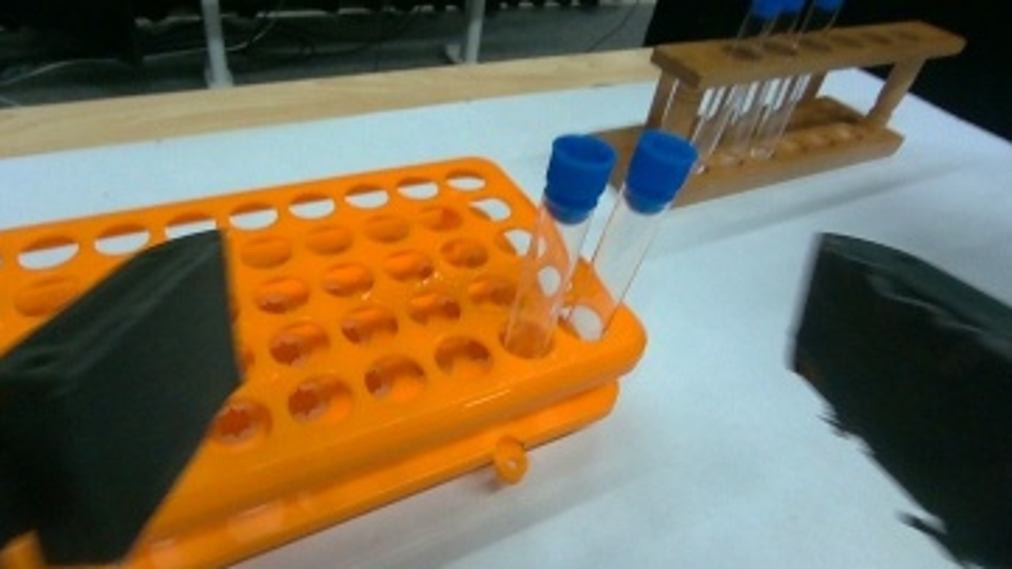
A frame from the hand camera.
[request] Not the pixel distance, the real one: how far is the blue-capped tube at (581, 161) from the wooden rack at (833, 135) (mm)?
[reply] 357 mm
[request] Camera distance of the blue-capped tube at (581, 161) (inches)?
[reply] 5.9 in
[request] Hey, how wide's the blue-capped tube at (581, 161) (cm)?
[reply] 1.4 cm
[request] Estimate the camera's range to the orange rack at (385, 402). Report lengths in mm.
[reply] 172 mm
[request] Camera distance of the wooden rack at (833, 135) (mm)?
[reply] 419 mm
